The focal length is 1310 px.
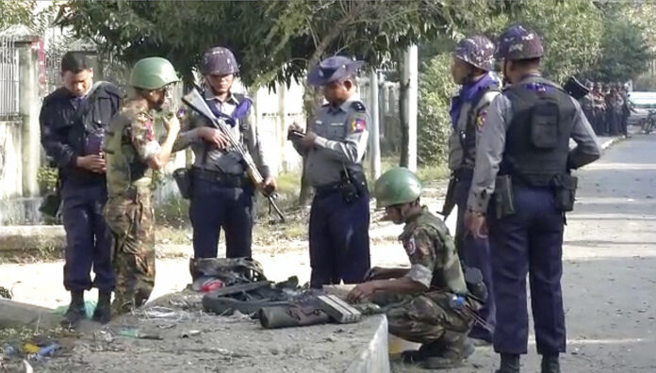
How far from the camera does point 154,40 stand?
13242 millimetres

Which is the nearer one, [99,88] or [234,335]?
[234,335]

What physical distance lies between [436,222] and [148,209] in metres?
1.81

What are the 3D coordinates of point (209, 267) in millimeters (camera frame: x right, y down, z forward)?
(-683, 465, 7559)

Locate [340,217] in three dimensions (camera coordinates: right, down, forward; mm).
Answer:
(78, 187, 8008)

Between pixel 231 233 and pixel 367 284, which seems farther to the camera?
pixel 231 233

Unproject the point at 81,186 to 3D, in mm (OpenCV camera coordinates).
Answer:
(-1569, -3, 8336)

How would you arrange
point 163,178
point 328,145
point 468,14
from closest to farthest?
point 328,145
point 468,14
point 163,178

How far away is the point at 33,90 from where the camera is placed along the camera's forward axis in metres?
15.2

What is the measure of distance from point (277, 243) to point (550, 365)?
20.8ft

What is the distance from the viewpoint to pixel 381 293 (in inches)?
277

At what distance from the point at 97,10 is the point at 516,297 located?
7410 millimetres

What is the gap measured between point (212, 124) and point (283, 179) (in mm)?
13260

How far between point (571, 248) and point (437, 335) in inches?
252

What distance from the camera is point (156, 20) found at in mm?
13117

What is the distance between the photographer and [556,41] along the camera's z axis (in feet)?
89.6

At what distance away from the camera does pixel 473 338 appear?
791 centimetres

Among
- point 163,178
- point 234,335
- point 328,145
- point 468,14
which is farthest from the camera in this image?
point 163,178

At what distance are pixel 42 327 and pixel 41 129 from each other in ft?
4.16

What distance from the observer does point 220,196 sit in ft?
26.7

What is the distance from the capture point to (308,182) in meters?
8.33

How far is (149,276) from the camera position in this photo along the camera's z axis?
7793mm

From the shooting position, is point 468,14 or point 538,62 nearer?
point 538,62
